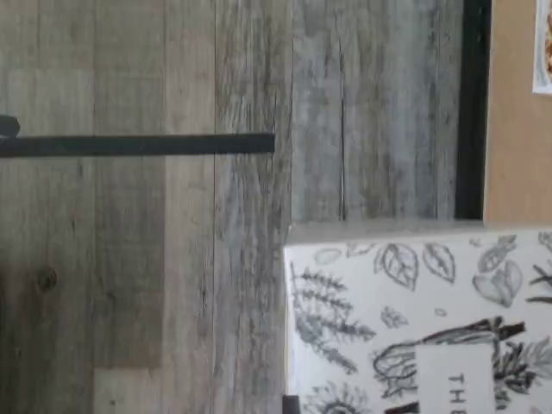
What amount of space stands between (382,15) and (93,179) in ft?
1.003

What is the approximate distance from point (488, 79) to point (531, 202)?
10.1 centimetres

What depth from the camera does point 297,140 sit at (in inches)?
18.91

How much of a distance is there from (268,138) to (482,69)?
0.198m

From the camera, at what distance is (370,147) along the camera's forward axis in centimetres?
48.0

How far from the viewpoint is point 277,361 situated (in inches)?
19.11

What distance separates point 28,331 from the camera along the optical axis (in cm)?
49.1

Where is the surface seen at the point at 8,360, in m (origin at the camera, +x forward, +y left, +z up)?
(0.491, 0.258, -0.135)

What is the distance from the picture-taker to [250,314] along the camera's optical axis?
485mm

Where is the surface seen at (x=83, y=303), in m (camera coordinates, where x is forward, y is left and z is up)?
(0.489, 0.187, -0.081)

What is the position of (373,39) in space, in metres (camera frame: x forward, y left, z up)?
(0.477, -0.082, 0.162)

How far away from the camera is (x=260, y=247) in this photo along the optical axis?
0.484 m

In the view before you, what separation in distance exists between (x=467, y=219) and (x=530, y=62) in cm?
14.3

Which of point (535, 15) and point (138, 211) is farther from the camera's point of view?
point (138, 211)

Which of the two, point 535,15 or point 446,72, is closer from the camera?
point 535,15

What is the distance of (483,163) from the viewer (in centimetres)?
41.3

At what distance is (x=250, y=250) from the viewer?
1.588 feet

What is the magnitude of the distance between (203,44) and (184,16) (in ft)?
0.102

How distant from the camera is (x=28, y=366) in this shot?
1.610ft

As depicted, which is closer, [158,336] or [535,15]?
[535,15]

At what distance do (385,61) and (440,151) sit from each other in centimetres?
9.6
